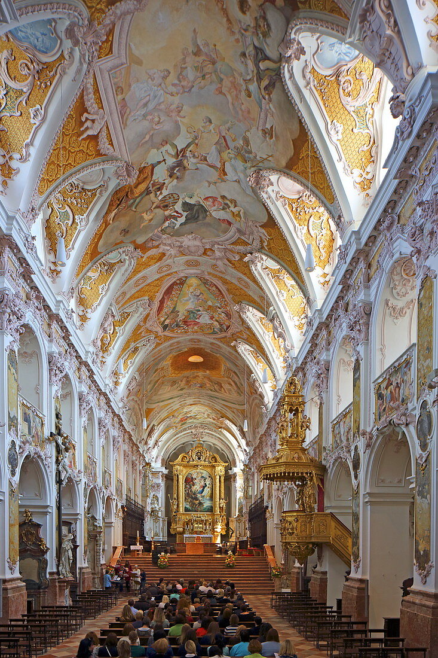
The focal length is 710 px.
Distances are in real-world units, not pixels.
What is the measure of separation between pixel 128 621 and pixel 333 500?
25.7ft

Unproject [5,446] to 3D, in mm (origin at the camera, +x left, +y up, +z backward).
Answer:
(4284, -2351, -14195)

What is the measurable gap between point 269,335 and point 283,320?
4309 millimetres

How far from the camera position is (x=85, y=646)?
9.12 meters

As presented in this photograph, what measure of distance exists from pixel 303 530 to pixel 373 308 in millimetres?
6231

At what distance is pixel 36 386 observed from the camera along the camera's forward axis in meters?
18.3

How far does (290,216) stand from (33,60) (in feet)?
28.3

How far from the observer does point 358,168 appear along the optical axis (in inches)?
620

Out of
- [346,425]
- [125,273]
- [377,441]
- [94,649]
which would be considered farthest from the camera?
[125,273]

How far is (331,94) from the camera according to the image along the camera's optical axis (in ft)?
49.5

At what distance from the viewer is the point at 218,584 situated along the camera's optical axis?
2150 centimetres

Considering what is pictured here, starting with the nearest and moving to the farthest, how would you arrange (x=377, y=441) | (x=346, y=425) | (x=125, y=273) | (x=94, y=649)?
(x=94, y=649)
(x=377, y=441)
(x=346, y=425)
(x=125, y=273)

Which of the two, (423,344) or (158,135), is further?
(158,135)

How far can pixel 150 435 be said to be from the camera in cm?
4872

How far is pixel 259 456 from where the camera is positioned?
3944 cm

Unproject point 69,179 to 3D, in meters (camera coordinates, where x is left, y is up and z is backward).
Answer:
(3.64, 3.63, -17.19)

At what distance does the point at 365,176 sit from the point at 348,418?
567 cm

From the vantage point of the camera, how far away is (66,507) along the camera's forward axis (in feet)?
75.4

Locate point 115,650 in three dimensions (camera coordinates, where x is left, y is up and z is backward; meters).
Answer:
(1.35, -4.18, -9.22)

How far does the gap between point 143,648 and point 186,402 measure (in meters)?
38.7

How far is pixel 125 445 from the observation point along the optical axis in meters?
38.0

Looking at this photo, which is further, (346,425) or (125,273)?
(125,273)

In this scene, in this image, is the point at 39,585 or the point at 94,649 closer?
the point at 94,649
